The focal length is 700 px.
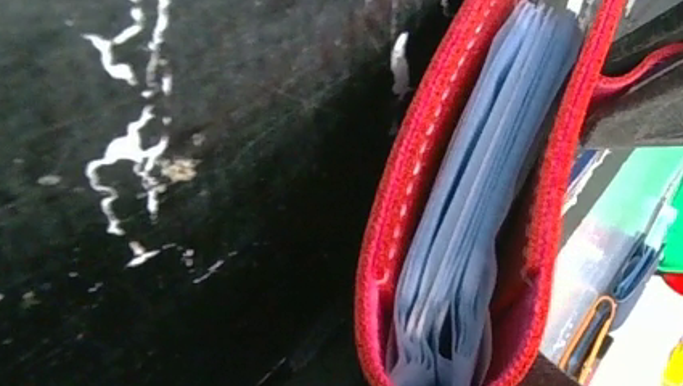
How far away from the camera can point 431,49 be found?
10.4 centimetres

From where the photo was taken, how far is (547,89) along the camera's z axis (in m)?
0.092

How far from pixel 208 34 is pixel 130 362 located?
38 millimetres

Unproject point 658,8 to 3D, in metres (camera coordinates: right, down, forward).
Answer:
(0.106, -0.062, 0.222)

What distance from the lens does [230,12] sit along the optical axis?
68 mm

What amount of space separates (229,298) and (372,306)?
0.021 m

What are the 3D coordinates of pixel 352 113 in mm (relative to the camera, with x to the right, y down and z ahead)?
(2, -11, 94)

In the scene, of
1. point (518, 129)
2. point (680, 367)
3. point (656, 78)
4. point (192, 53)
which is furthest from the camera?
point (680, 367)

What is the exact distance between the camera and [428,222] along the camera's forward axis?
0.085 m

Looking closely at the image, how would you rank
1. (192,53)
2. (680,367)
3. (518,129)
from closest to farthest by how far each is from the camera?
1. (192,53)
2. (518,129)
3. (680,367)

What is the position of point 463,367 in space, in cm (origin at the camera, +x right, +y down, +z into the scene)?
(1.5, 2.1, 8.2)

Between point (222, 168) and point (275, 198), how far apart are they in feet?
0.042

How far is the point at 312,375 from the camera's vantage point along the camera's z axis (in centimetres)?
9.6

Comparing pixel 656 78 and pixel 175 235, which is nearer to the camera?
pixel 175 235

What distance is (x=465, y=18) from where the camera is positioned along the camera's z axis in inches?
3.76

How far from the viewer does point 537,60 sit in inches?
3.64

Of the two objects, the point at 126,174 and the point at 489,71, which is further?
the point at 489,71

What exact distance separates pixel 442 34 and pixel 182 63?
50 mm

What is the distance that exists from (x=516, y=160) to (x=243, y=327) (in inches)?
1.72

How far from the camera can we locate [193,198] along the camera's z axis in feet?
0.252

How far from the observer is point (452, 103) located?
91 mm

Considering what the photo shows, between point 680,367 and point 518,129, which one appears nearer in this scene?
point 518,129
